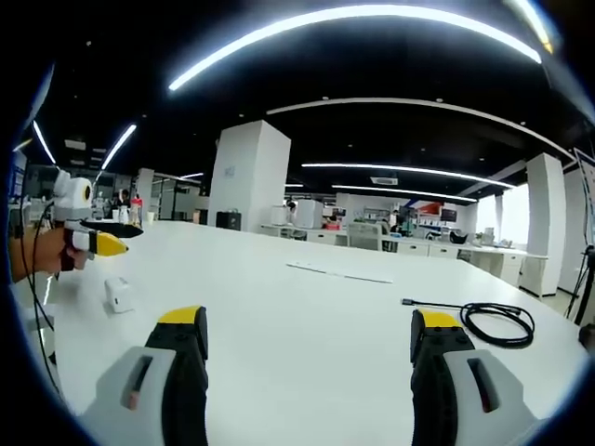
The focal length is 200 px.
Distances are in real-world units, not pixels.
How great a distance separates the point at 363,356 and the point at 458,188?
6.81 m

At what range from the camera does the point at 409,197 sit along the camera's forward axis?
5.56m

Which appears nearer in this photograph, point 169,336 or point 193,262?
point 169,336

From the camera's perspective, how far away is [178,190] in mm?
5657

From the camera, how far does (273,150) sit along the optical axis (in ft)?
11.81

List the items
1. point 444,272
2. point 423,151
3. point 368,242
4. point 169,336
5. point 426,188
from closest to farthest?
point 169,336, point 444,272, point 368,242, point 423,151, point 426,188

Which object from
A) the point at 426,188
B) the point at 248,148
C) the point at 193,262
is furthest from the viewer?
the point at 426,188

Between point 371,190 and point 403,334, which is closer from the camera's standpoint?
point 403,334

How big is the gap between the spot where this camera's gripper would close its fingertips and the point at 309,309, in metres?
0.18

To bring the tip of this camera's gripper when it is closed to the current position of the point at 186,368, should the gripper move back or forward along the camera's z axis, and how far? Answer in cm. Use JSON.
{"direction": "back", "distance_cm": 7.7}

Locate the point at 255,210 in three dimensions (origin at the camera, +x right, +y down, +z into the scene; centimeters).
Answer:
(-92.9, -29.3, 331.7)

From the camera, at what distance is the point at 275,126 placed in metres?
3.61

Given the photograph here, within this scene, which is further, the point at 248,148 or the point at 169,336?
the point at 248,148

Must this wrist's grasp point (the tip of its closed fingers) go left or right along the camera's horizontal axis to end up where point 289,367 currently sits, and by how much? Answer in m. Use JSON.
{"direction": "left", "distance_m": 0.029}

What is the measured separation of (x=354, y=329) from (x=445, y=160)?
5.10m

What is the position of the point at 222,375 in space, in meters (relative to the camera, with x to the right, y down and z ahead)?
(-0.074, 0.128, 0.121)

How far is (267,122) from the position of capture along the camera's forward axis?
338.8 cm

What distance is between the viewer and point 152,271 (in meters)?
0.31

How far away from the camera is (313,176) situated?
5929mm

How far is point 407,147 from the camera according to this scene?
3704 millimetres

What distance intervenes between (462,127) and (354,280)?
3.72m

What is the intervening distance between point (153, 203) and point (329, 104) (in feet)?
22.31

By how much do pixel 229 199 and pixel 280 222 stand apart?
1139 millimetres

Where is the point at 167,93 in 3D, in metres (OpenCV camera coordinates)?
(-2.338, -2.225, 2.027)

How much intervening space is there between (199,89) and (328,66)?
6.564 ft

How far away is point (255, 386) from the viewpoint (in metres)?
0.12

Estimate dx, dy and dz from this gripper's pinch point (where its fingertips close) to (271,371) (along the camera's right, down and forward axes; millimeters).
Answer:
(-45, 76, 14)
